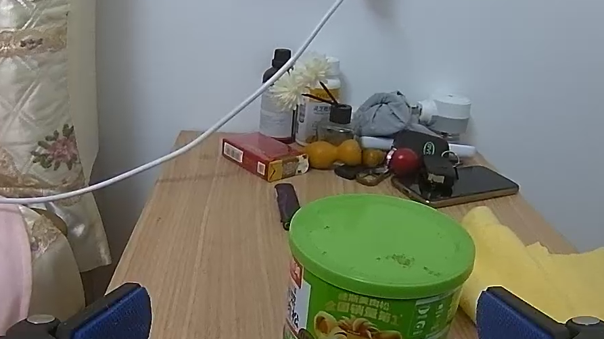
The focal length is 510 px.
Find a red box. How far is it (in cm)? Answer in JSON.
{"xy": [264, 154], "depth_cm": 52.1}
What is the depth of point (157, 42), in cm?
59.6
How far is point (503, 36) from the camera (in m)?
0.626
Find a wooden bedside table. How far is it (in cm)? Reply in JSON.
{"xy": [209, 255], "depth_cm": 37.4}
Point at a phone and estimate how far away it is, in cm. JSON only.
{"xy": [460, 184], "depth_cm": 53.1}
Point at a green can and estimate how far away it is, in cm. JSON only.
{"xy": [375, 295], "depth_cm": 23.1}
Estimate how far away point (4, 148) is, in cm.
48.3
